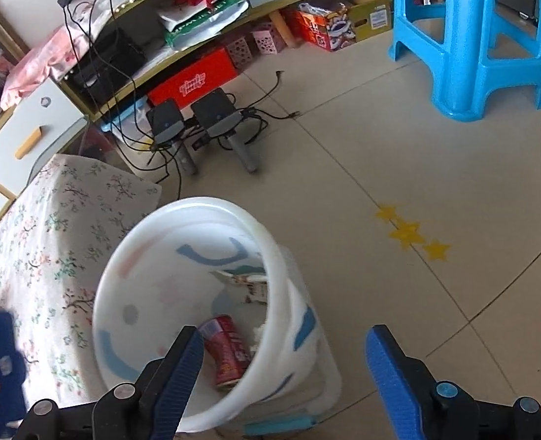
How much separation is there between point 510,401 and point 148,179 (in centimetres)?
94.2

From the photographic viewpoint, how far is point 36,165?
59.0 centimetres

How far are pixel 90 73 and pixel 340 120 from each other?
0.672 metres

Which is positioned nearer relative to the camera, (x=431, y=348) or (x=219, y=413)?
(x=219, y=413)

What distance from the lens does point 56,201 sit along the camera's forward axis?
13.49 inches

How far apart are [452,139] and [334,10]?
541mm

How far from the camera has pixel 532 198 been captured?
440mm

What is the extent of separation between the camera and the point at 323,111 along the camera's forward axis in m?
0.715

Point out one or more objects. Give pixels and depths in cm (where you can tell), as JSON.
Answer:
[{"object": "blue stool", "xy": [471, 15]}, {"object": "red can", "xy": [230, 350], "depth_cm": 31.9}]

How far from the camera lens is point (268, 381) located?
0.550 feet

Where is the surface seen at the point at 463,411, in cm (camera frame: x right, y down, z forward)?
(4.9, 4.7, 5.4)

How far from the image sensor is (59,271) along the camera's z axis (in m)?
0.269

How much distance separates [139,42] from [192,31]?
0.225m

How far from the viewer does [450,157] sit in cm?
54.4

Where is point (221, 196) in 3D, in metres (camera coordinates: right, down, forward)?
(-0.109, -0.054, 0.674)

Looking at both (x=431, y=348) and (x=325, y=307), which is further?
(x=325, y=307)

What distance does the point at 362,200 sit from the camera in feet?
1.829

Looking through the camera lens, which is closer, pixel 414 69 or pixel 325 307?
pixel 325 307
